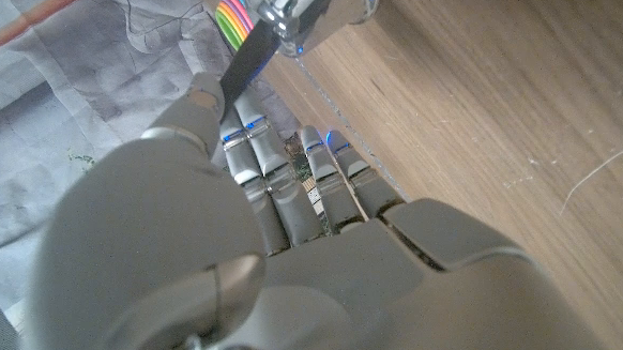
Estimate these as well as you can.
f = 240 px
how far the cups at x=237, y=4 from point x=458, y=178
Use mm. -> 282
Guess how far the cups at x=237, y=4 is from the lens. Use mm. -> 250
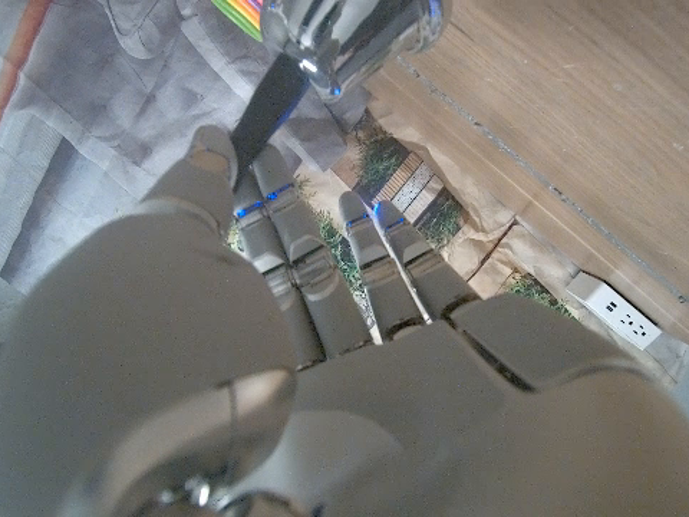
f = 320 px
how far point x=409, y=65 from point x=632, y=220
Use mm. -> 251
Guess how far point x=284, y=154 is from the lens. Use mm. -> 636
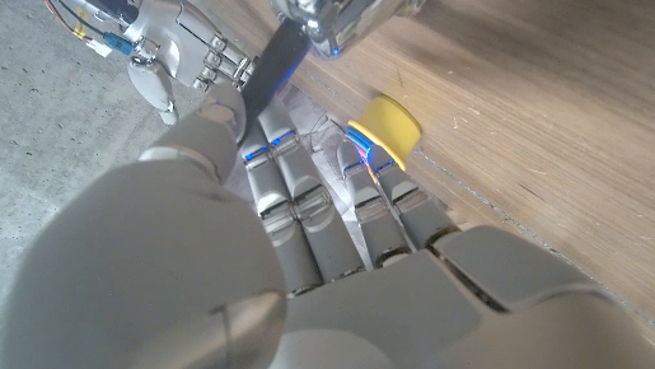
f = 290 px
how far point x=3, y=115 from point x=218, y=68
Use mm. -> 625
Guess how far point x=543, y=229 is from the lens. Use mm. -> 290
